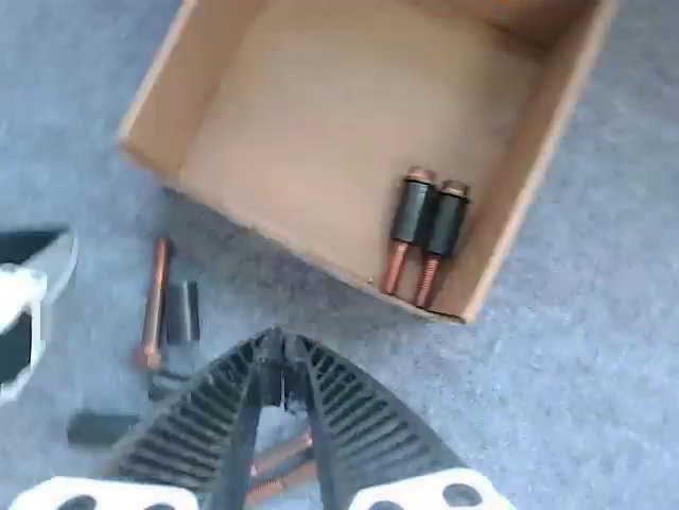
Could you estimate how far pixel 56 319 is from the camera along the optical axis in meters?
0.291

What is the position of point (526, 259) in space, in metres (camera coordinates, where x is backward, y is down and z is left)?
(-0.283, 0.007, -0.114)

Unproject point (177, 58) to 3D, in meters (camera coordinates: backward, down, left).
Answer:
(-0.235, -0.091, 0.075)

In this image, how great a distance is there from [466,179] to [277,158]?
11.4 cm

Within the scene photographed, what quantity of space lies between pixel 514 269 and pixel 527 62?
12.6 centimetres

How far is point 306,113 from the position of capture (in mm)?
298

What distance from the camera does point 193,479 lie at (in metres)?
0.079

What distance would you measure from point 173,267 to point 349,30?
7.16 inches

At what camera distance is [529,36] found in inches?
11.60

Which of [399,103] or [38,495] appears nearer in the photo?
[38,495]

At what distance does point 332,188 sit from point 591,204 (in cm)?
15.3

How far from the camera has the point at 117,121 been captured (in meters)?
0.309

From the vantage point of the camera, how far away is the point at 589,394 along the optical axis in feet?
0.899

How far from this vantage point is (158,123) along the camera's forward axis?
244 millimetres

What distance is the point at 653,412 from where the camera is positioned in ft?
0.893

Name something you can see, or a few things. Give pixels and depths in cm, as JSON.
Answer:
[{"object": "cardboard box", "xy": [508, 203], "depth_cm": 23.2}]
